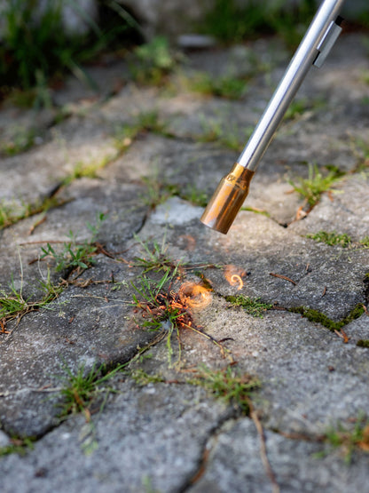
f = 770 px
the brass burner nozzle actual length (inches): 2.4
the burning weed at (171, 308) measured length (inches): 4.0
the brass burner nozzle grip opening (inches): 1.0
the brass burner nozzle z distance from camera (inches): 27.2
camera range to the burning weed at (171, 308) (inches): 27.2
